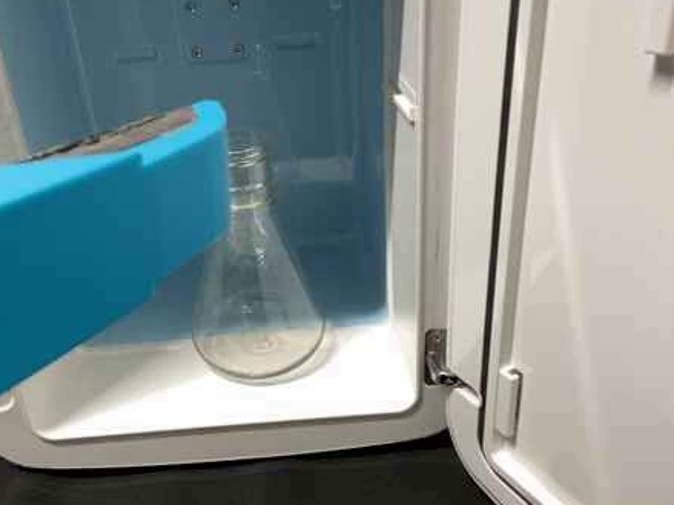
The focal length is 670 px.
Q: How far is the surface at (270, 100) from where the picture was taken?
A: 43.4cm
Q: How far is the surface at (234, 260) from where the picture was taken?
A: 36.9cm
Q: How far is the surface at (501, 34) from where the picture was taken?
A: 24.3cm
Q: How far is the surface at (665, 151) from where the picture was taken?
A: 20.0cm
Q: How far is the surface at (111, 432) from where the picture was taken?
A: 34.7cm
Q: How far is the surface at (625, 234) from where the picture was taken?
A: 21.9cm
